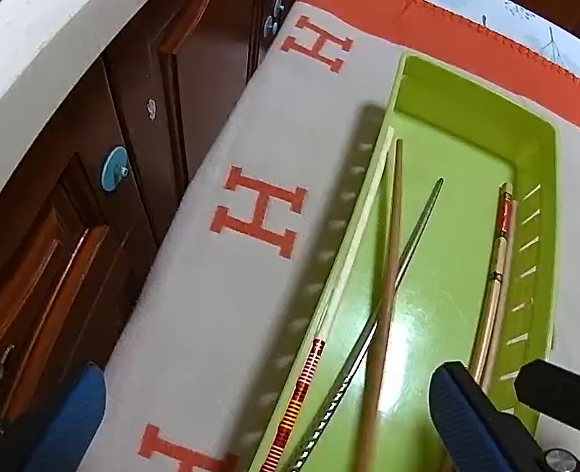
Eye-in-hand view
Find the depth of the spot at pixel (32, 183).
22.8 centimetres
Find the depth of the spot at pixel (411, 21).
35.0 centimetres
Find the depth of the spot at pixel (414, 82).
27.6 centimetres
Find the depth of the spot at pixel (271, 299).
22.5 centimetres
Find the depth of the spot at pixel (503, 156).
29.1 centimetres
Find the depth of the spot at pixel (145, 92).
33.2 centimetres
